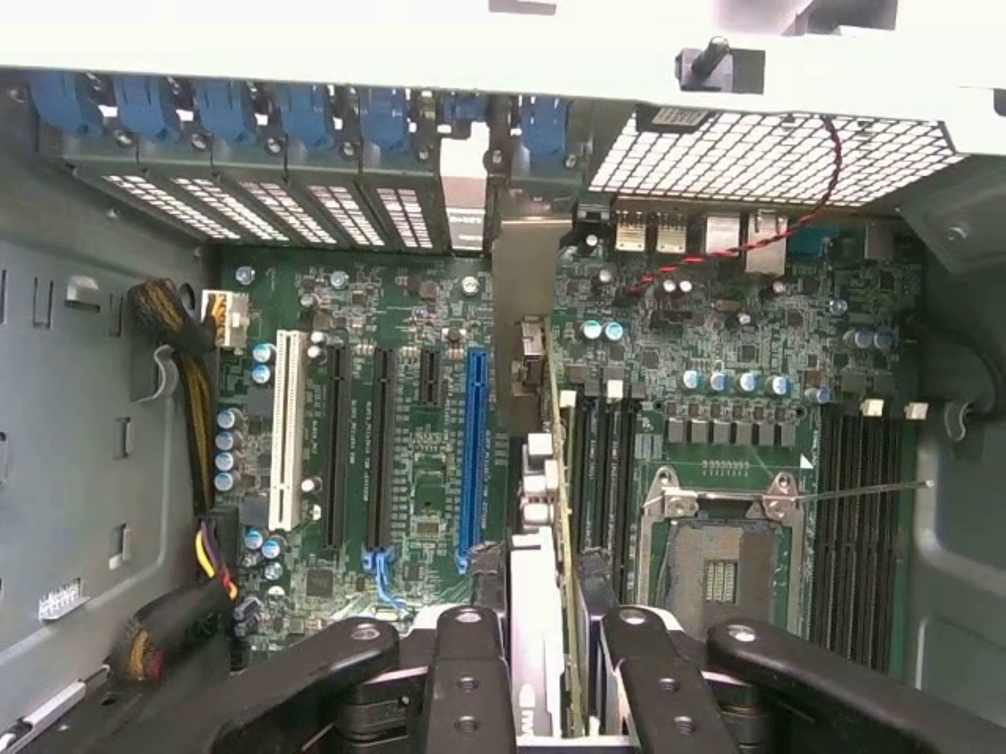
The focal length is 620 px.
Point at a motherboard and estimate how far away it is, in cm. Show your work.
Position in the image: (362, 448)
Opposite edges: (217, 454), (506, 454)
Apparent size = 506 − 217 = 289 px
Real size ≈ 12.6 cm
Depth = focal length × real size / apparent size = 620 × 12.6 / 289 = 27.0 cm
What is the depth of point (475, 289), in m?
0.279
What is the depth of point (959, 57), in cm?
13.5
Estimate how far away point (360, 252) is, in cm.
27.7
